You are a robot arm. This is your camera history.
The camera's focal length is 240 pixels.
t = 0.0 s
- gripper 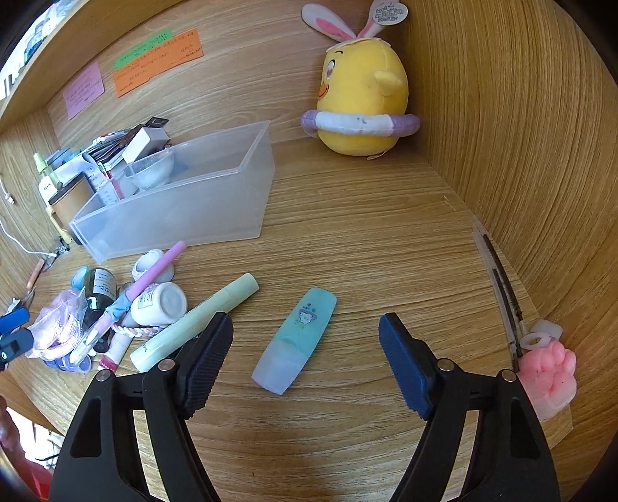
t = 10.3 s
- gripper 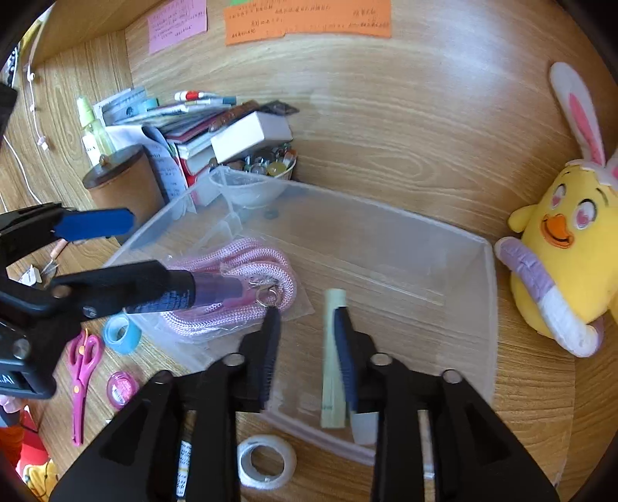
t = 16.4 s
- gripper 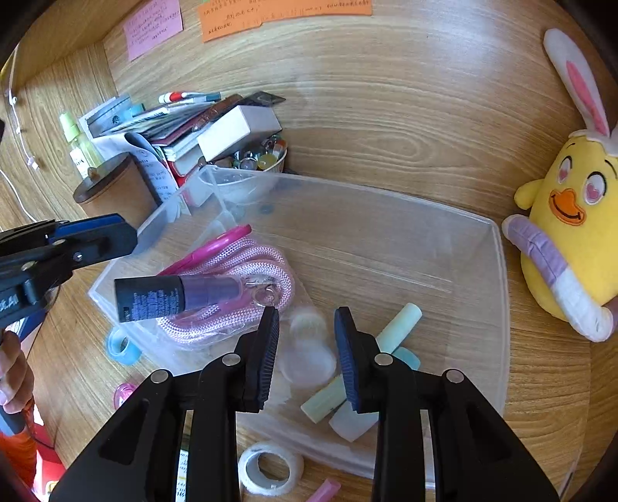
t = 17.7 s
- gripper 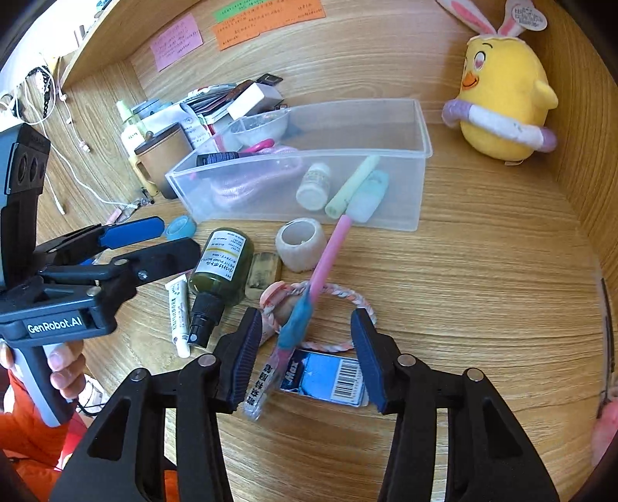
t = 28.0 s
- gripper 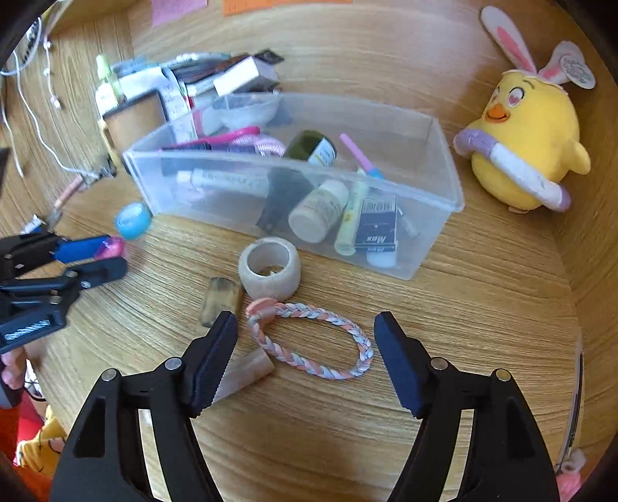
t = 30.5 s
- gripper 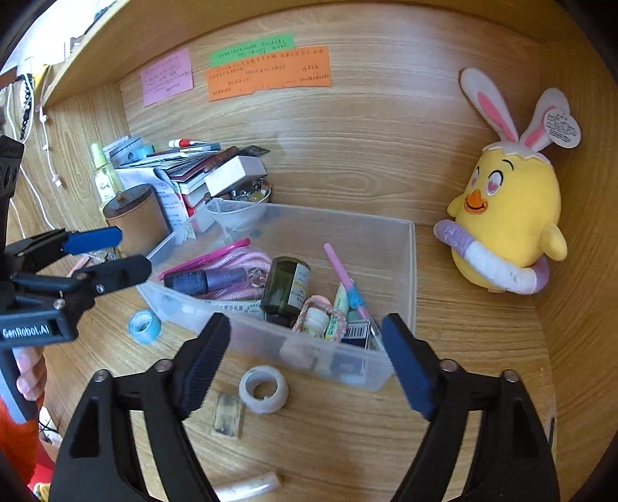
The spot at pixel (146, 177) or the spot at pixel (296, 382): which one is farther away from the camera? the spot at pixel (146, 177)
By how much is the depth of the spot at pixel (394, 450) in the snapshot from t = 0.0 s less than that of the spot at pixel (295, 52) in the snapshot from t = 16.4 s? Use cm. 10.4 centimeters
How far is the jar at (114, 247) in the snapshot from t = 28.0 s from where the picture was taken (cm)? 14.7 centimeters
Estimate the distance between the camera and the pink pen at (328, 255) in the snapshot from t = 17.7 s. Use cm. 15.2 centimeters
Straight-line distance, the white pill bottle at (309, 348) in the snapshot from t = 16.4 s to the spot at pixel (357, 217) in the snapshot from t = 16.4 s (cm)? 10.4 centimeters
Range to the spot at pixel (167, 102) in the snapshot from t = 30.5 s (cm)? 33.7 centimeters
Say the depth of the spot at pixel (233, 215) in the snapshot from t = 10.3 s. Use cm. 25.9 centimeters
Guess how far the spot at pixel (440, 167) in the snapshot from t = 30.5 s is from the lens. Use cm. 29.1 centimeters
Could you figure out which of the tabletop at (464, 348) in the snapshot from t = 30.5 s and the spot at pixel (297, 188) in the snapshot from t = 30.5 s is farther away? the spot at pixel (297, 188) in the snapshot from t = 30.5 s
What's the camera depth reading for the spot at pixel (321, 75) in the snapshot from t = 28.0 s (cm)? 28.6 centimeters
